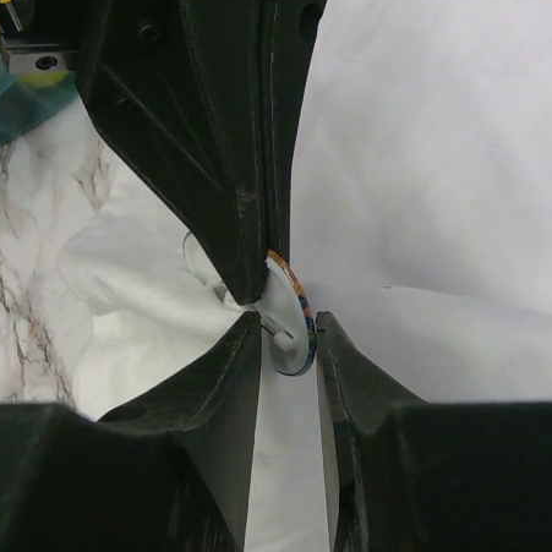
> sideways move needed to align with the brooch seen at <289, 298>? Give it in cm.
Right 0.1 centimetres.
